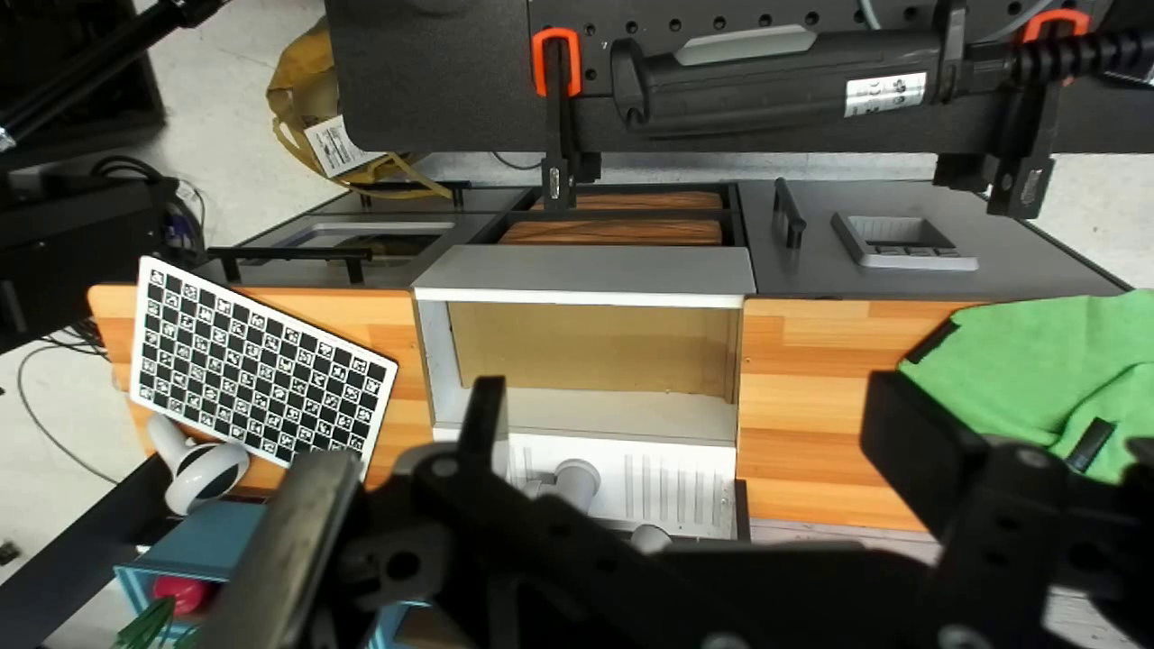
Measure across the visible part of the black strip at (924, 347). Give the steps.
Actual size ≈ 4.9 cm
Edge pixels: (909, 361), (953, 323)
Size in pixels = √((953 - 909)² + (361 - 323)²) = 58 px
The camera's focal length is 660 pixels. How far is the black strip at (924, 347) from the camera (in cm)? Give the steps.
Depth = focal length · actual size / size in pixels = 660 · 4.9 / 58 = 55.8 cm
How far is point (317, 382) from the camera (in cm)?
77.4
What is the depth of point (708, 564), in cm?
9.2
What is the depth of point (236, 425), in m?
0.823
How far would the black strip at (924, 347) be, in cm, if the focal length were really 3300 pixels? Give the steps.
Depth = focal length · actual size / size in pixels = 3300 · 4.9 / 58 = 278.8 cm
